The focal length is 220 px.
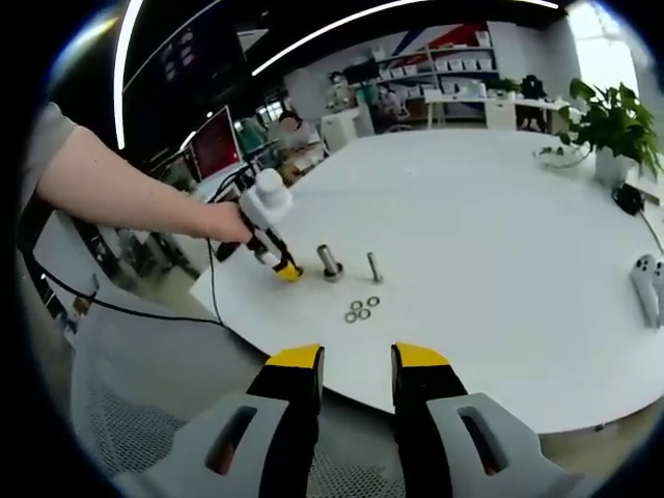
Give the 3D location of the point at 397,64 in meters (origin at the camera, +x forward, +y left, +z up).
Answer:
(3.684, -1.157, 4.307)

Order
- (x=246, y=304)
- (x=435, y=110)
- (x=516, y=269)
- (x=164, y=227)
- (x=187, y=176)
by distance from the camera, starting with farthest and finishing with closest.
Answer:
(x=435, y=110) → (x=187, y=176) → (x=246, y=304) → (x=516, y=269) → (x=164, y=227)

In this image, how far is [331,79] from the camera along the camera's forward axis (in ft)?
13.303

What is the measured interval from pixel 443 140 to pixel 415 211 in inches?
22.73

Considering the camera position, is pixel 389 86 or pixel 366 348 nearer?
pixel 366 348

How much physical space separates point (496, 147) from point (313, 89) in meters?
5.232

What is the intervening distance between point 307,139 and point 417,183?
6.658ft

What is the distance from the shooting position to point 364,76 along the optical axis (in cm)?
306.4

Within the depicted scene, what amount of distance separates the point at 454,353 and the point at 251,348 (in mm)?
317

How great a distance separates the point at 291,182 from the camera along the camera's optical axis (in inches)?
93.97

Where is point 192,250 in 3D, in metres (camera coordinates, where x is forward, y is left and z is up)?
(1.815, 1.573, -0.013)

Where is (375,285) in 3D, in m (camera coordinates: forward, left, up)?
(0.346, -0.043, -0.058)

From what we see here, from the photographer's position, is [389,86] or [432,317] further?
[389,86]

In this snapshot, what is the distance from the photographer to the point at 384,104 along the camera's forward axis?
3.653 m

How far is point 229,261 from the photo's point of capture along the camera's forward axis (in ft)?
1.853

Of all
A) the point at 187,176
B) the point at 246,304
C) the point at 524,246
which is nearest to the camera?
the point at 524,246

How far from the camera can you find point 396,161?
73.8 centimetres

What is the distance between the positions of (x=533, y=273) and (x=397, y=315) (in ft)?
0.752

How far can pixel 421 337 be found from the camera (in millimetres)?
255

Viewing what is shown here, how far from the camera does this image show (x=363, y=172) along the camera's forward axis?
73.5 cm

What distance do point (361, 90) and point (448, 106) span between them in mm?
2032

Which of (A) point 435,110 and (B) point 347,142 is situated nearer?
(B) point 347,142

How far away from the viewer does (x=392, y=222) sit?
460 mm
